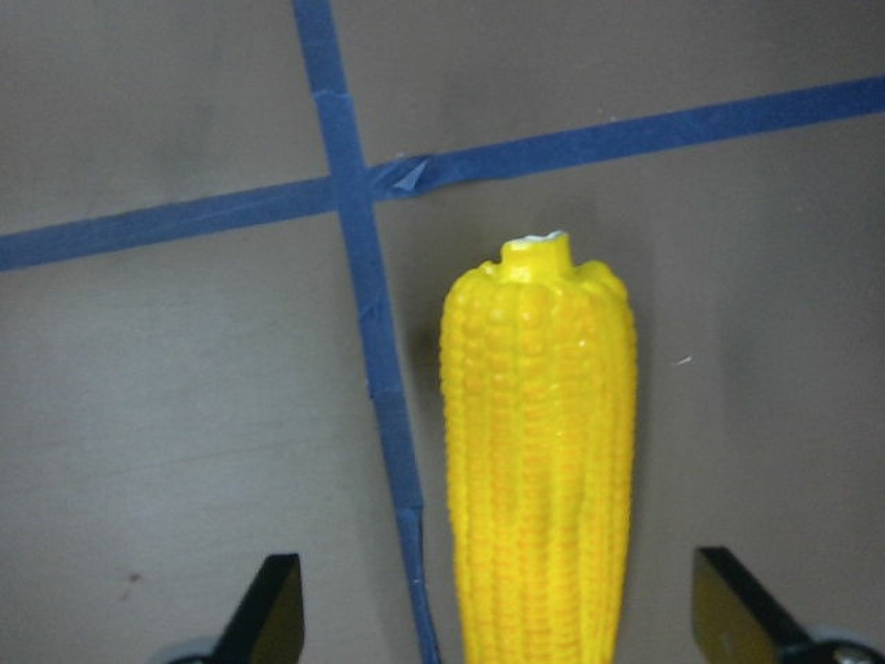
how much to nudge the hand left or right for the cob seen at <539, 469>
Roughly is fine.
right 1 cm
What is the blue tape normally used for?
masking or marking surfaces
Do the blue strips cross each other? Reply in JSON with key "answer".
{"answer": "yes"}
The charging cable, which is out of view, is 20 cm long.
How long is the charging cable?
The charging cable is 20 cm long.
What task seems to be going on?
The gripper seems to be lining up to pick up a yellow corn cob.
